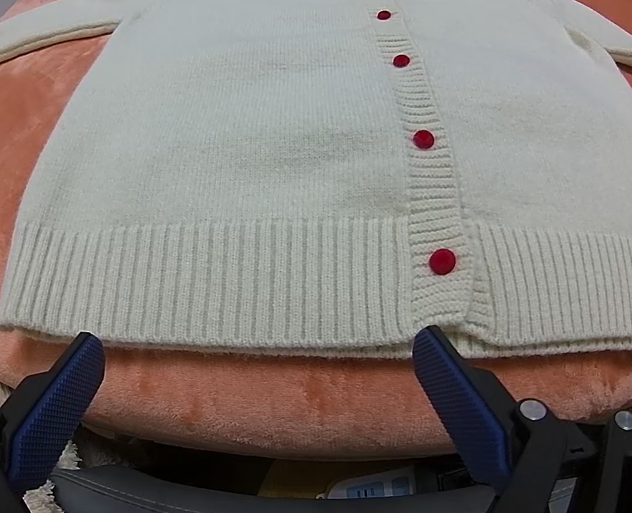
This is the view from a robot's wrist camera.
What's the camera's distance to the surface at <156, 189>?

It's roughly 18.9 centimetres from the lens.

So which is further, the surface at <309, 10> or the surface at <450, 176>?

That would be the surface at <309, 10>.

How much is the distance from the surface at <287, 220> to the surface at <156, 189>?

Close to 7.3 centimetres.

Which is farther from the spot the photo was taken from, the surface at <414, 417> or the surface at <521, 206>?

The surface at <521, 206> lies farther out.

Find the depth of the surface at <287, 220>.

About 18.1 centimetres.

Where along the depth axis is the surface at <515, 264>, counting from the camera?

17.0 centimetres or so.

